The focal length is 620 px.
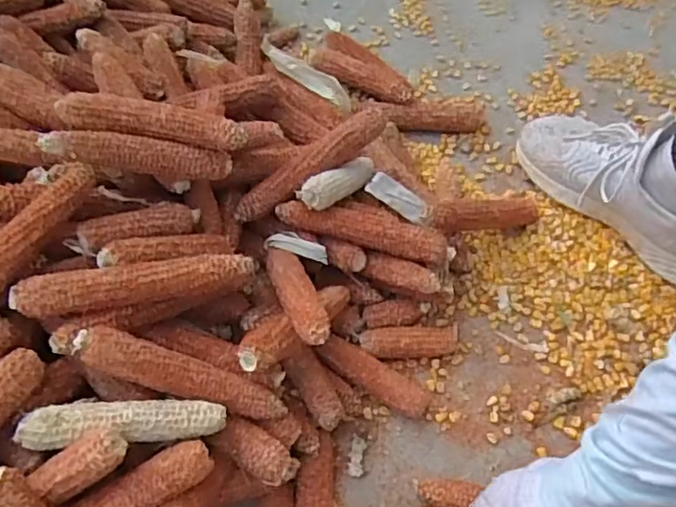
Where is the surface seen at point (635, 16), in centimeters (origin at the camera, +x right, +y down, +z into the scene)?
(42.5, -33.9, 88.0)

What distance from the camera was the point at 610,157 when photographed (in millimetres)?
633

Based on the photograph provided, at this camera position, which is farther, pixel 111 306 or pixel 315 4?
pixel 315 4

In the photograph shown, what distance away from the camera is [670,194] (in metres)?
0.57

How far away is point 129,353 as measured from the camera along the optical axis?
17.87 inches

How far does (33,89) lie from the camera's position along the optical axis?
58.4 cm

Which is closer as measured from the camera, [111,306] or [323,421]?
[111,306]

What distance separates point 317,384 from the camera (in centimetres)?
55.6

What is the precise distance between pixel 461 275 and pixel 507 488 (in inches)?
9.84

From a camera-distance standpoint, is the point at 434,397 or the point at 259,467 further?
the point at 434,397

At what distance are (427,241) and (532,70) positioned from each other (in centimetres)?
37.4

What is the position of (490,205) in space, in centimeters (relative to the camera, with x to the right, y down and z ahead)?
(15.8, -5.0, 63.8)

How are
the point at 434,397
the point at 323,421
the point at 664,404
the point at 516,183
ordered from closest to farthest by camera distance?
the point at 664,404, the point at 323,421, the point at 434,397, the point at 516,183

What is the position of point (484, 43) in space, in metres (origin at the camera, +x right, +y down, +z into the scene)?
(0.205, -0.294, 0.863)

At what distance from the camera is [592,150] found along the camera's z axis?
650 millimetres

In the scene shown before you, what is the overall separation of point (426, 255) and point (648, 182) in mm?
222

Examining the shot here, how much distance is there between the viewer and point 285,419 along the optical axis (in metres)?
0.52

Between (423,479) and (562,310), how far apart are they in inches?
8.86

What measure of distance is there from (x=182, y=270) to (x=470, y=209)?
29.2 centimetres

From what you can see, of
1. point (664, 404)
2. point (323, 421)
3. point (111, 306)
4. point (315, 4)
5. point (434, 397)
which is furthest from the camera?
point (315, 4)

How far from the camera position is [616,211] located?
65.8cm

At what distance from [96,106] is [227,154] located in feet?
0.41

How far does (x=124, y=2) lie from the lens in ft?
2.50
